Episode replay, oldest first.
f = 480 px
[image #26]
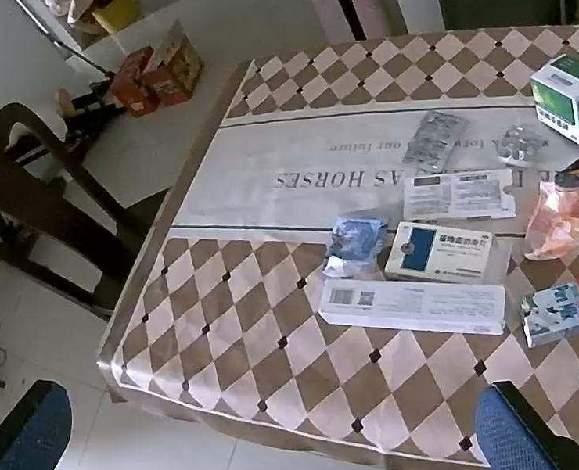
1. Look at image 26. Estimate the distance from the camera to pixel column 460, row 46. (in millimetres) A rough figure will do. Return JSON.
{"answer_mm": 755}
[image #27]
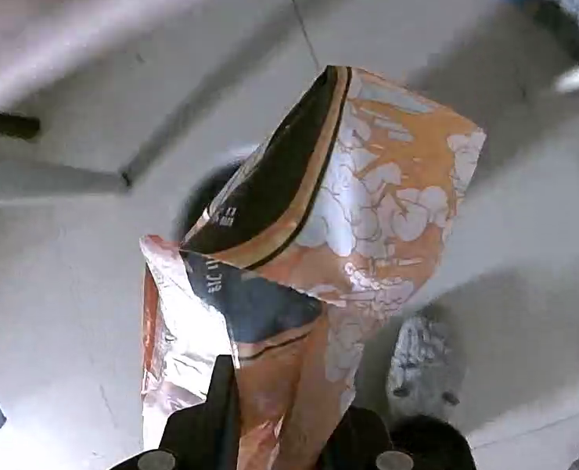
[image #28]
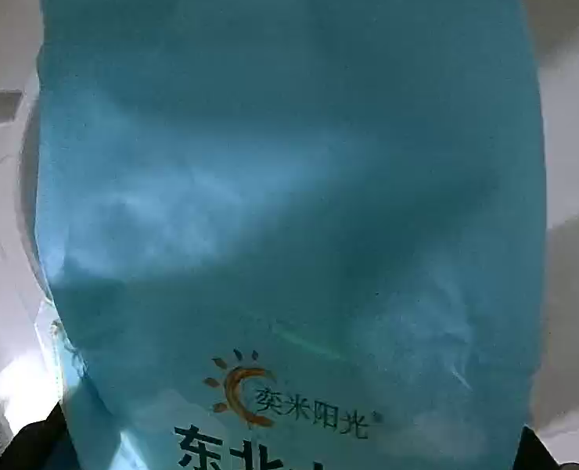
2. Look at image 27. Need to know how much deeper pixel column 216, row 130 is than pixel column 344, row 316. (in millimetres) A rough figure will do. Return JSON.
{"answer_mm": 735}
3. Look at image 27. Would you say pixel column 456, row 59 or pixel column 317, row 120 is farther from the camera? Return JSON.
{"answer": "pixel column 456, row 59"}
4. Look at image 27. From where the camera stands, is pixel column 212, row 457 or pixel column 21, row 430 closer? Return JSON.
{"answer": "pixel column 212, row 457"}
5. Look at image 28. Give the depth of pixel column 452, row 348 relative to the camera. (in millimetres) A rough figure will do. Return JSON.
{"answer_mm": 75}
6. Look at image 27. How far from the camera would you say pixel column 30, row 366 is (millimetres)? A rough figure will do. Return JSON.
{"answer_mm": 961}
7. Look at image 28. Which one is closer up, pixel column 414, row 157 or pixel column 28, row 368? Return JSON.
{"answer": "pixel column 414, row 157"}
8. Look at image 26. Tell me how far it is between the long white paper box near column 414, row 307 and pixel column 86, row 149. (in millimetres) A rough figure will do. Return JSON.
{"answer_mm": 2419}
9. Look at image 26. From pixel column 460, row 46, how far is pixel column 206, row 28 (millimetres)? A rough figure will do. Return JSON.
{"answer_mm": 2431}
